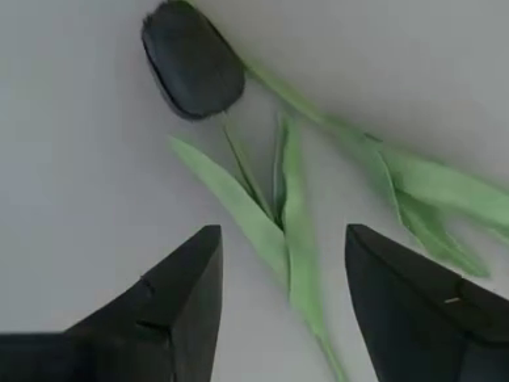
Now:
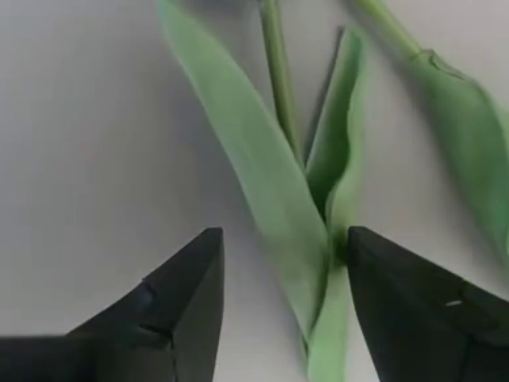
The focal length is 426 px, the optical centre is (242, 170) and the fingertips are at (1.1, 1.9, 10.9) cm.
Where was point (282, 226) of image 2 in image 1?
[261, 239]
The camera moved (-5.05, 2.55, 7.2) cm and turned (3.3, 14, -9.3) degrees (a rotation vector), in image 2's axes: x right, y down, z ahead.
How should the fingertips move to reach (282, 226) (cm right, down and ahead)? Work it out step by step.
Match in image 1: (261, 239)
Lens distortion: small
With the camera's turn undone = (261, 239) rotated by (-3.3, -14, 9.3) degrees = (142, 260)
Parallax in x = 142 - 282 = -140 px
Pixels from centre = 142 - 242 = -100 px
Depth = (focal length * move right - pixels from centre * move ahead) / parallax = (426 * (-5.05) - (-100) * 7.2) / (-140) = (-2151.3 - (-720)) / (-140) = -1431.3 / (-140) = 10.2 cm
Right of the camera = (x - centre x) * depth / focal length = (282 - 242) * 10.2 / 426 = 1.0 cm
Down from the camera = (y - centre y) * depth / focal length = (226 - 170) * 10.2 / 426 = 1.3 cm
Offset = (right, down, depth) - fingertips = (1.0, 1.3, 10.2) - (1.1, 1.9, 10.9) = (-0.1, -0.6, -0.7) cm
Would closing now pinch that exact spot? yes
